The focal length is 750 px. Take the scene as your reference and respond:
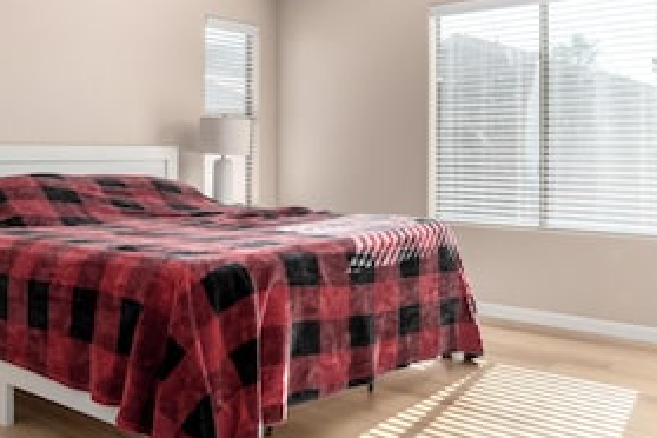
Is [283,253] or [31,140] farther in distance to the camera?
[31,140]

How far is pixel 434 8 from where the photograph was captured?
16.4 feet

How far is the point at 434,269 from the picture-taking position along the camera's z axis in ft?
11.4

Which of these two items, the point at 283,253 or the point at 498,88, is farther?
the point at 498,88

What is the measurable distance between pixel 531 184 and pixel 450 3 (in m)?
1.30

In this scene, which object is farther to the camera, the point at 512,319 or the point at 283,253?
the point at 512,319

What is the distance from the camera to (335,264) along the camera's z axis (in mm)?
2904

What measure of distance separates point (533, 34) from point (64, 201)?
2.96 meters

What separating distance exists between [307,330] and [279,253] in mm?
326

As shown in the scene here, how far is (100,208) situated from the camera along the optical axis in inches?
155

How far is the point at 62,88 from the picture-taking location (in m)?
4.42

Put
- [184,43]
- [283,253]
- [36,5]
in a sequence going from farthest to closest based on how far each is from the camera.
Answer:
[184,43]
[36,5]
[283,253]

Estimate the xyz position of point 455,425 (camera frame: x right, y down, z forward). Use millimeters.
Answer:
(486, 783, 3059)

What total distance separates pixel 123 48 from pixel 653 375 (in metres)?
3.55

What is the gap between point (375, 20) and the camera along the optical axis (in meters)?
5.30

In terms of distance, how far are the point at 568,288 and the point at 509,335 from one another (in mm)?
479

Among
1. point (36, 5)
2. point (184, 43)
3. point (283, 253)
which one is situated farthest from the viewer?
point (184, 43)

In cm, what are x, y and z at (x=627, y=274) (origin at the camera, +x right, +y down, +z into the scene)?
(167, 29, 437)

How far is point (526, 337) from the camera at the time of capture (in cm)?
442

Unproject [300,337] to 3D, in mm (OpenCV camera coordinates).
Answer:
(-107, 417, 2772)

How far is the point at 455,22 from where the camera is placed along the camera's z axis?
5.01m

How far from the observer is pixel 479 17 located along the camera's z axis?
490 cm

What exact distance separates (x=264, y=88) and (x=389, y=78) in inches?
42.5
